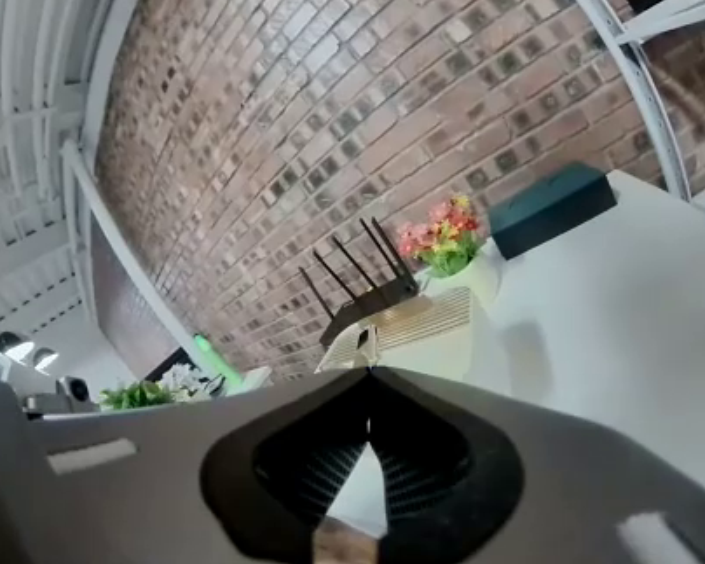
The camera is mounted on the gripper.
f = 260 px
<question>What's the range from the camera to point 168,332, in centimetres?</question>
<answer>194.1</answer>
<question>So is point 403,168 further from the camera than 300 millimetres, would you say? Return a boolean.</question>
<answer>True</answer>
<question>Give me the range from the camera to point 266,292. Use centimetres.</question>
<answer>107.2</answer>
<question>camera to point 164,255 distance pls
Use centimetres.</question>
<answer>132.8</answer>
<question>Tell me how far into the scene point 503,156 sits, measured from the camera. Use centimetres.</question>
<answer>48.2</answer>
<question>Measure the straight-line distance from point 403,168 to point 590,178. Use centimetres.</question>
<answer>40.6</answer>
